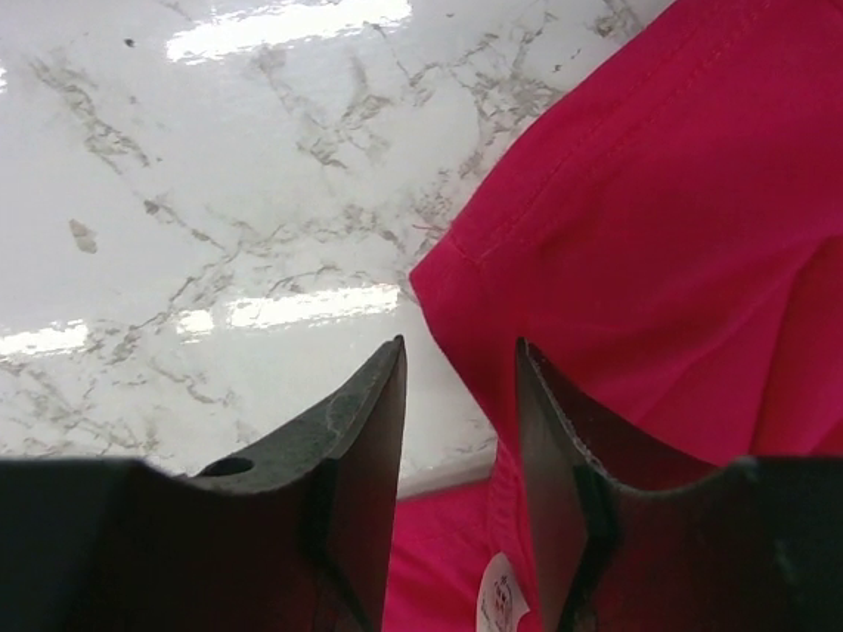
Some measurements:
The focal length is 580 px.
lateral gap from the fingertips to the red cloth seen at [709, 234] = Right by 63 millimetres
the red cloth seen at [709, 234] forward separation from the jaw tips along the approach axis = 21 millimetres
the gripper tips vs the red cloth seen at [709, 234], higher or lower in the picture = Lower
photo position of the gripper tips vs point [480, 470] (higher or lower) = Higher
